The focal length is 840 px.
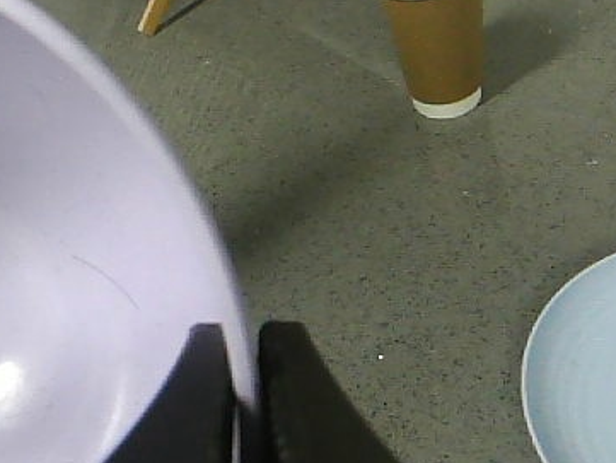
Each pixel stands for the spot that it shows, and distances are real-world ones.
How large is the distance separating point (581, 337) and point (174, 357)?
16.96 inches

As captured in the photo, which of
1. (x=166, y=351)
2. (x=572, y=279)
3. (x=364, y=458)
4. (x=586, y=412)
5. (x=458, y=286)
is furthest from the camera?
(x=458, y=286)

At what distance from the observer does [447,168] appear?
68.1 centimetres

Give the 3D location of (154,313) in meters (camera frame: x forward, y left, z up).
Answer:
(0.147, 0.026, -0.014)

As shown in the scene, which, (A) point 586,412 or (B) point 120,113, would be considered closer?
(B) point 120,113

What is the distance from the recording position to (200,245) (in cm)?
12.9

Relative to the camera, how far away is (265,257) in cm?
65.5

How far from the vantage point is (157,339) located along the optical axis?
5.81 inches

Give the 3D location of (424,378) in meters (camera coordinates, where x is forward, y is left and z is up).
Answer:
(0.554, -0.074, -0.093)

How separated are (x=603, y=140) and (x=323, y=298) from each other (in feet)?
0.82

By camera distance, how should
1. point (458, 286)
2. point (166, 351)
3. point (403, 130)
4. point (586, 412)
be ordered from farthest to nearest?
1. point (403, 130)
2. point (458, 286)
3. point (586, 412)
4. point (166, 351)

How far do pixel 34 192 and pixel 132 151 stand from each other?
0.03m

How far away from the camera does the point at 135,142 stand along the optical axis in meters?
0.13

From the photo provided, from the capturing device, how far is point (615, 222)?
0.61m

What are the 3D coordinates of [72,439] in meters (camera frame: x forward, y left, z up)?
(0.156, 0.043, -0.038)

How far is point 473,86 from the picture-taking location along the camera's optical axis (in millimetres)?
705

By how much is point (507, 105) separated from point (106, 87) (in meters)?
0.65

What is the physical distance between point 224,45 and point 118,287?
75.9 cm

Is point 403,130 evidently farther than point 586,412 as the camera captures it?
Yes

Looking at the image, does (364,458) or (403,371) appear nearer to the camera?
(364,458)

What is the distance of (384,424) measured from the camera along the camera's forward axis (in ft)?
1.76

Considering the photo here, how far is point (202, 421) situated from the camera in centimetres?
8.9

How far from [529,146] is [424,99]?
0.10 m
